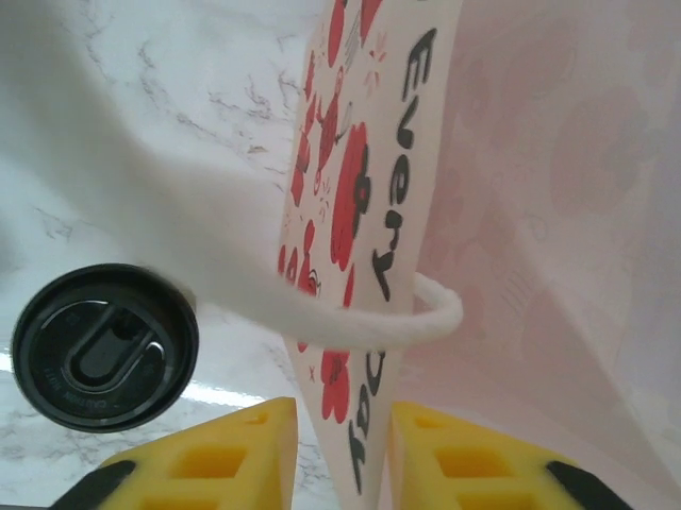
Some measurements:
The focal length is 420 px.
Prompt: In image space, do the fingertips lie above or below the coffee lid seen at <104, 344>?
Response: Below.

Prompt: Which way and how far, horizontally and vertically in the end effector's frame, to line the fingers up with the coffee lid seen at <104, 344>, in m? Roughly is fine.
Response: Left 0.12 m, down 0.05 m.

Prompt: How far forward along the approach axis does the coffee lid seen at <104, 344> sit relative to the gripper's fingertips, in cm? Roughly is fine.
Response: Roughly 10 cm.

